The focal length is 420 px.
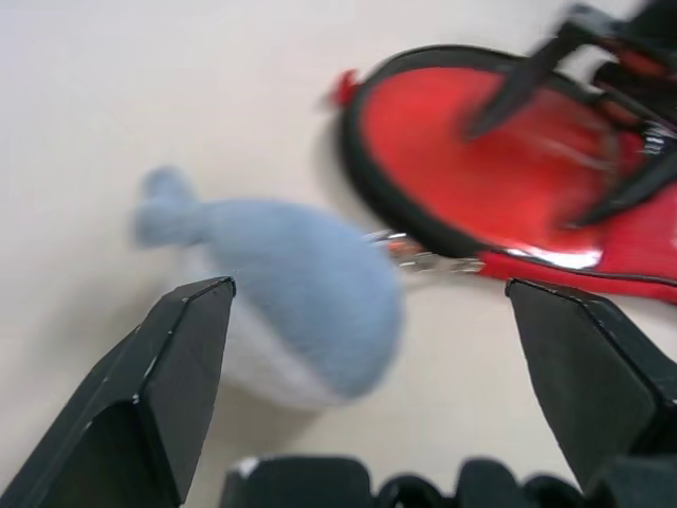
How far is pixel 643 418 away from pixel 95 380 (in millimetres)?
81

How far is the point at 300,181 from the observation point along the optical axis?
214mm

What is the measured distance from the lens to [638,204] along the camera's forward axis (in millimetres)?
211

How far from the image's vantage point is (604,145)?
258mm

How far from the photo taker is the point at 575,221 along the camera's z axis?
0.686 feet

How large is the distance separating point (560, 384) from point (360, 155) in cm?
15.9

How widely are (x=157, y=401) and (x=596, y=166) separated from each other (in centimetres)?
27.2

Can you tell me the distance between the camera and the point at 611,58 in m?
0.231

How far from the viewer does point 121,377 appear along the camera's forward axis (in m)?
0.061

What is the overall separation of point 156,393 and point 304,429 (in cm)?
7.0

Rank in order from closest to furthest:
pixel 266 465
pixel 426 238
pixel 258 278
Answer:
pixel 266 465, pixel 258 278, pixel 426 238

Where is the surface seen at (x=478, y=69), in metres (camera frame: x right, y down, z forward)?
(0.092, -0.124, 0.273)

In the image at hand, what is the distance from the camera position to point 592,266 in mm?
198

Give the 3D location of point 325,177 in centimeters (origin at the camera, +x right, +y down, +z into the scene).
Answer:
(-0.7, -4.1, 21.7)

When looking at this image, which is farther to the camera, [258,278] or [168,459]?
[258,278]

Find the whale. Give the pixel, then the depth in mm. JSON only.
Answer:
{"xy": [285, 276], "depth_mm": 124}

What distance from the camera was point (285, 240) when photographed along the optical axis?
0.130 meters

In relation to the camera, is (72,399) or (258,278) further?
(258,278)
